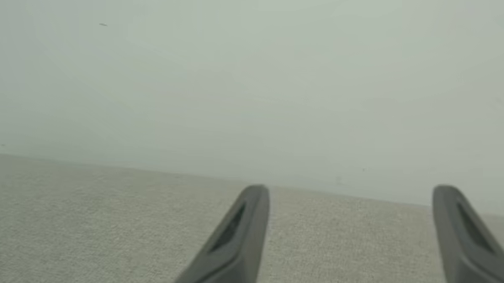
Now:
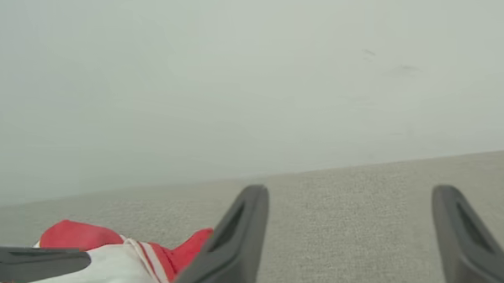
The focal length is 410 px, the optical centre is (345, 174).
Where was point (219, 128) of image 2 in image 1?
[330, 142]
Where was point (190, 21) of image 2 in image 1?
[332, 38]
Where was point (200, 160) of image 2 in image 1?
[304, 168]
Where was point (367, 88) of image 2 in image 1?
[485, 134]
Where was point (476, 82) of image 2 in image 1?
out of view
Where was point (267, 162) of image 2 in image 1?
[366, 184]
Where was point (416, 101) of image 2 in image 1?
out of view
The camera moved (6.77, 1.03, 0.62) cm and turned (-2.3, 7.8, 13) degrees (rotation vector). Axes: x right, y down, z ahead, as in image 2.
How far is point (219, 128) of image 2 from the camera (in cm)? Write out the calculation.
Same point in image 1: (330, 142)
Lens distortion: small
Corrected for the turn = (330, 142) rotated by (2.3, -7.8, -13) degrees = (265, 136)
Parallax in x = 265 - 219 = 46 px
Pixels from centre = 265 - 345 = -80 px
Depth = (focal length · move right - pixels from centre · move ahead) / parallax = (410 · 6.77 - (-80) · 0.62) / 46 = (2775.7 - (-49.6)) / 46 = 2825.3 / 46 = 61.4 cm
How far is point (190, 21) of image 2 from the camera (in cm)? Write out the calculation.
Same point in image 1: (332, 38)
Lens distortion: small
Corrected for the turn = (332, 38) rotated by (2.3, -7.8, -13) degrees = (242, 30)
Parallax in x = 242 - 190 = 52 px
Pixels from centre = 242 - 345 = -103 px
Depth = (focal length · move right - pixels from centre · move ahead) / parallax = (410 · 6.77 - (-103) · 0.62) / 52 = (2775.7 - (-63.86)) / 52 = 2839.56 / 52 = 54.6 cm
